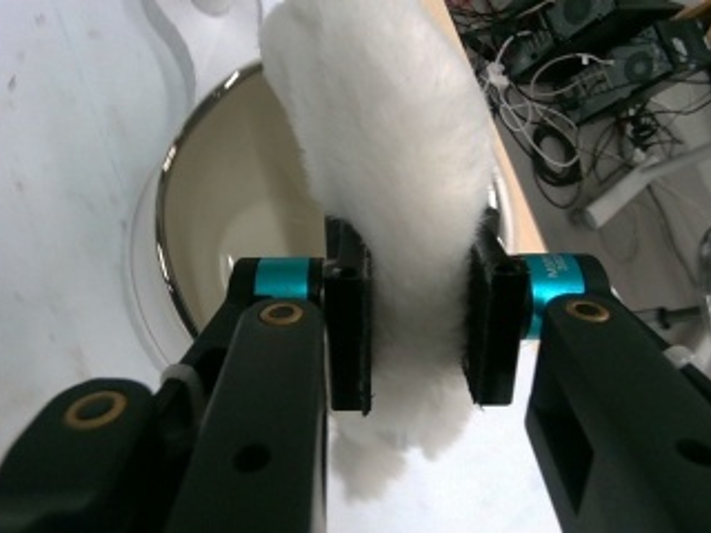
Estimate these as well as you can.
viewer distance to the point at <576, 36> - 127.5 centimeters.
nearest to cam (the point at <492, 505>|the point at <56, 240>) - The point at <56, 240>.
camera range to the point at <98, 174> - 21.5 centimeters.
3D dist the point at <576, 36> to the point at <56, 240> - 142.8 centimeters.
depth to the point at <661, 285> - 161.4 centimeters.
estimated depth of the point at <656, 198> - 173.0 centimeters.
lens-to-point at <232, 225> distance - 22.3 centimeters.
